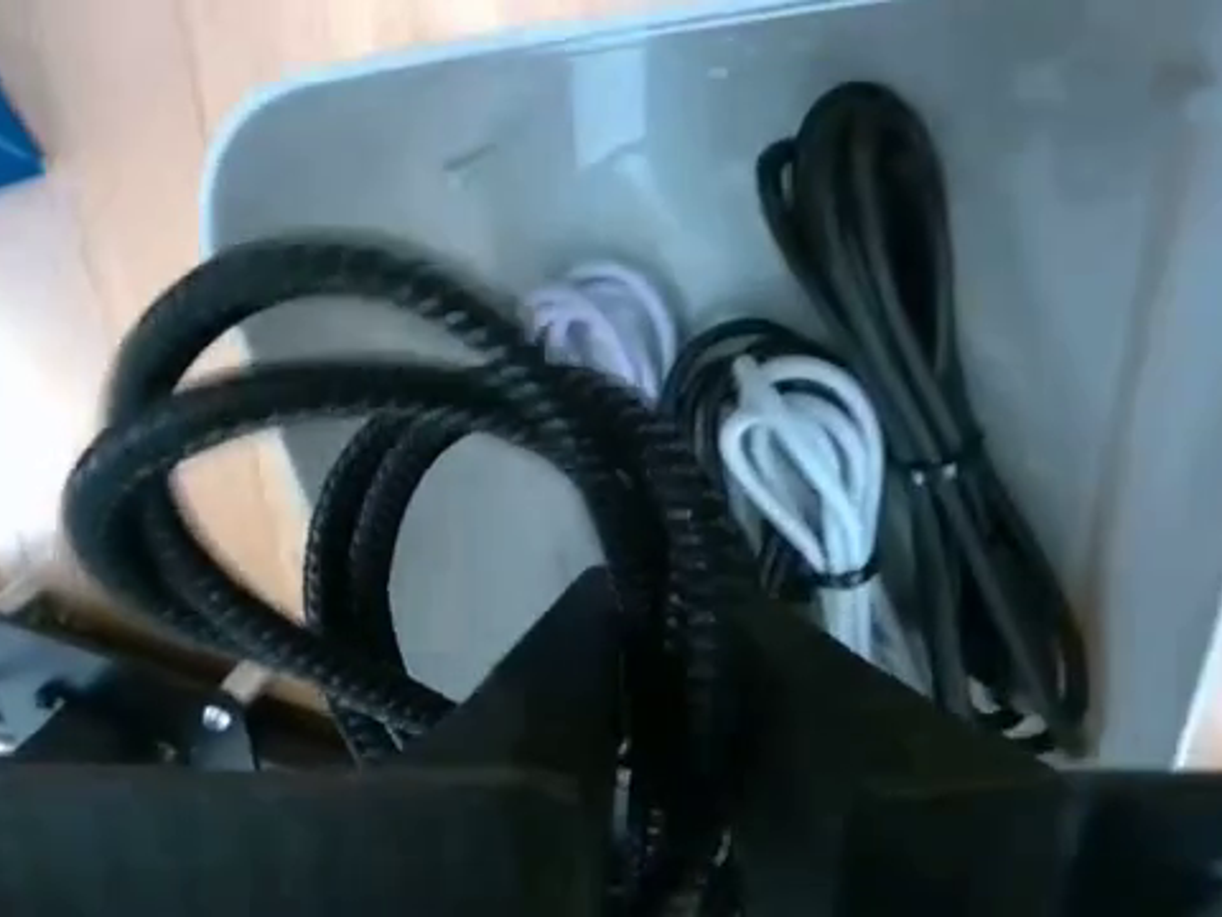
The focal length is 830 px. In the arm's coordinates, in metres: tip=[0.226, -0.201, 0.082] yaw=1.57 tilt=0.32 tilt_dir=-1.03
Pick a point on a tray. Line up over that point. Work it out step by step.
Tray: pixel (1177, 304)
Going straight down, the gripper lands at: (729, 364)
Error right in the picture ≈ 0.086 m
Error up in the picture ≈ 0.018 m
Picture right, in the arm's axes = (cos(yaw), sin(yaw)) = (cos(1.57), sin(1.57)) = (0.001, 1.000)
Picture up, in the arm's axes = (-sin(yaw), cos(yaw)) = (-1.000, 0.001)
Move = error right * picture right + error up * picture up = 0.086 * (0.001, 1.000) + 0.018 * (-1.000, 0.001) = (-0.018, 0.086) m
Goal = tip + move = (0.226, -0.201) + (-0.018, 0.086) = (0.208, -0.115) m
Length of the move = sqrt((-0.018)^2 + 0.086^2) = 0.088 m
Lined up before the move (within 0.02 m)? 0.088 >= 0.02, so no
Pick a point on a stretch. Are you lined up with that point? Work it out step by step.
Stretch: pixel (681, 599)
Going straight down, the gripper lands at: (729, 364)
Error right in the picture ≈ 0.006 m, after correcting for the viewing angle (in raw pixels, the point is left of the landing spot)
Error up in the picture ≈ 0.015 m, after correcting for the viewing angle (in raw pixels, the point is below the landing spot)
Picture right, in the arm's axes = (cos(yaw), sin(yaw)) = (cos(1.57), sin(1.57)) = (0.001, 1.000)
Picture up, in the arm's axes = (-sin(yaw), cos(yaw)) = (-1.000, 0.001)
Move = error right * picture right + error up * picture up = 0.006 * (0.001, 1.000) + 0.015 * (-1.000, 0.001) = (-0.015, 0.006) m
Goal = tip + move = (0.226, -0.201) + (-0.015, 0.006) = (0.211, -0.195) m
Length of the move = sqrt((-0.015)^2 + 0.006^2) = 0.016 m
Lined up (within 0.02 m)? 0.016 < 0.02, so yes
